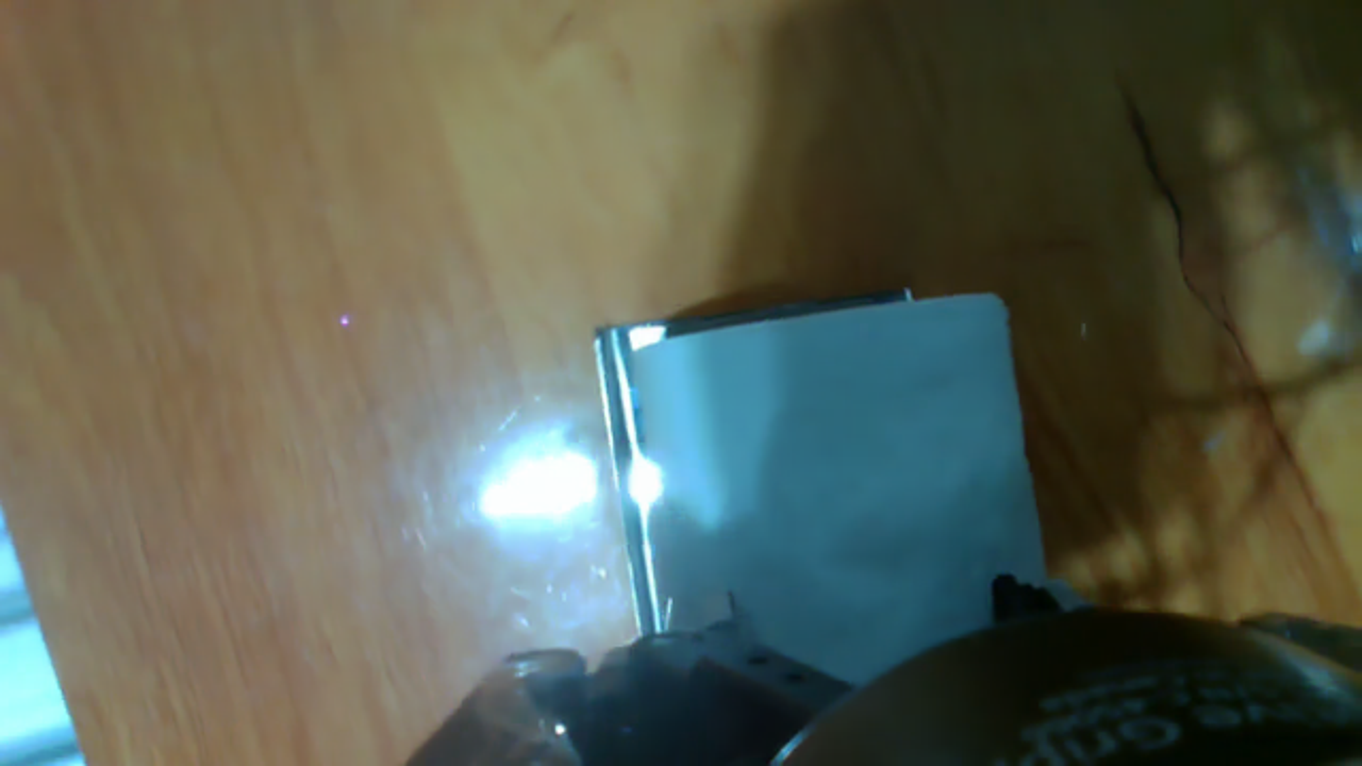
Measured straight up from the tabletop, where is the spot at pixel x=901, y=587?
11.3 centimeters

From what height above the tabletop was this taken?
31.0 centimeters

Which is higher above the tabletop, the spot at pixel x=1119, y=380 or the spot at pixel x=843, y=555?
the spot at pixel x=843, y=555

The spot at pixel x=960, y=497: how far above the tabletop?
10.9 centimeters

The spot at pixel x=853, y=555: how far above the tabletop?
11.2 centimeters

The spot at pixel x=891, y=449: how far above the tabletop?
11.1 centimeters

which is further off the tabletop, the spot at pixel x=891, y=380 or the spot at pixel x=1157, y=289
the spot at pixel x=891, y=380

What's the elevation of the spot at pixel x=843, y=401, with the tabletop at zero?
11.1 centimeters

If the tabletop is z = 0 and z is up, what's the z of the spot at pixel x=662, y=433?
8.9 centimeters

